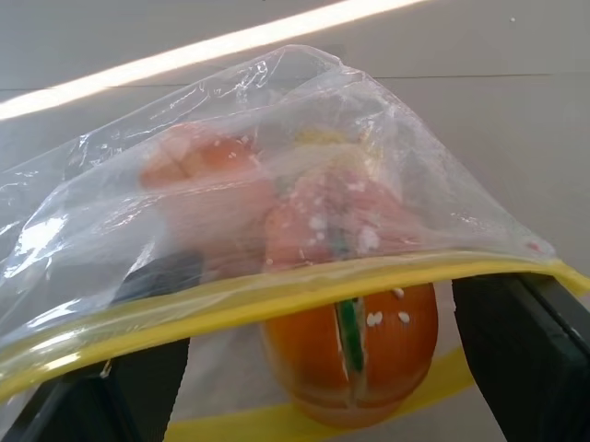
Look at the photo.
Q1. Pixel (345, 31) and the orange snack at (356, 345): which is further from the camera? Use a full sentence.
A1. When pixel (345, 31) and the orange snack at (356, 345) are compared by camera distance, the farther is pixel (345, 31).

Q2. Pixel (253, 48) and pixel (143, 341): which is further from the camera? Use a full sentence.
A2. When pixel (253, 48) and pixel (143, 341) are compared by camera distance, the farther is pixel (253, 48).

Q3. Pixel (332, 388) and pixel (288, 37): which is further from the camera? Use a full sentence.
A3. When pixel (332, 388) and pixel (288, 37) are compared by camera distance, the farther is pixel (288, 37).

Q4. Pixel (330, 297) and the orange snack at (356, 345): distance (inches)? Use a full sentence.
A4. The distance of pixel (330, 297) from the orange snack at (356, 345) is about 0.7 in.

